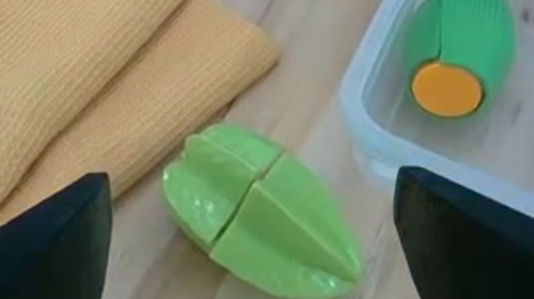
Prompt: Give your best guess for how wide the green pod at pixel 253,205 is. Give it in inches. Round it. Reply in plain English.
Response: A gripper closing on the green pod at pixel 253,205 needs an opening of about 2 in.

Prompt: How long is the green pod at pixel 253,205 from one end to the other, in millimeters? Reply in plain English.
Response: The true length of the green pod at pixel 253,205, not its pixel size, is 76 mm.

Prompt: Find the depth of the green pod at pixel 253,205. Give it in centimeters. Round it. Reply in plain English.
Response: The distance between the lens and the green pod at pixel 253,205 is 20 cm.

